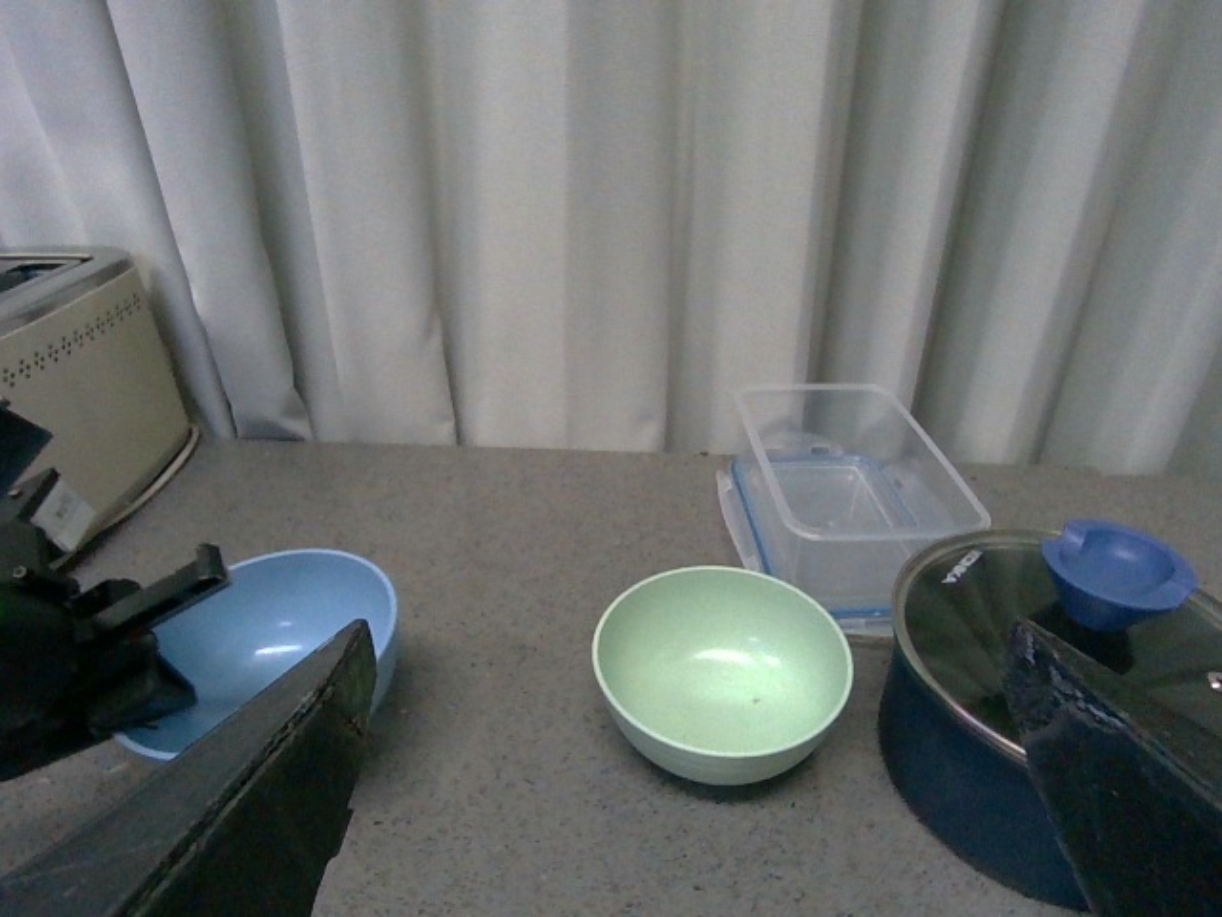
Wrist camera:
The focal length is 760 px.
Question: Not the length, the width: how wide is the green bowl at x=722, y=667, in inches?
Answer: About 5.0 in

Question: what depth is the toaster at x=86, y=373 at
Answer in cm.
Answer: About 54.7 cm

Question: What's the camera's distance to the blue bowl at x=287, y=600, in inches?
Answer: About 16.8 in

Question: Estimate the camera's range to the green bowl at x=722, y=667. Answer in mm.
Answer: About 441 mm

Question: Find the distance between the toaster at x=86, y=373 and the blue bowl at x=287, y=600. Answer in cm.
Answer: About 27.3 cm

